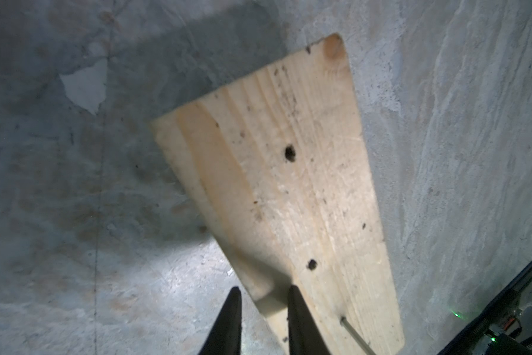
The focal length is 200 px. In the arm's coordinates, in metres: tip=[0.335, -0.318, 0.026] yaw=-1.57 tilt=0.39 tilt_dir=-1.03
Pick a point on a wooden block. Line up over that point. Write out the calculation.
Wooden block: at (263, 147)
Where the gripper would land: (262, 294)
Gap right in the image ~ -0.001 m
Gap up in the image ~ 0.066 m
Image right, in the arm's axes = (cos(yaw), sin(yaw)) = (cos(-1.57), sin(-1.57)) = (0.001, -1.000)
Image up, in the arm's axes = (-sin(yaw), cos(yaw)) = (1.000, 0.001)
Move = gap right * image right + gap up * image up = -0.001 * (0.001, -1.000) + 0.066 * (1.000, 0.001) = (0.066, 0.001) m
Goal = tip + move = (0.335, -0.318) + (0.066, 0.001) = (0.401, -0.317) m
Length of the move = sqrt(0.066**2 + 0.001**2) = 0.066 m
Already lined up (within 0.02 m)? 0.066 >= 0.02, so no
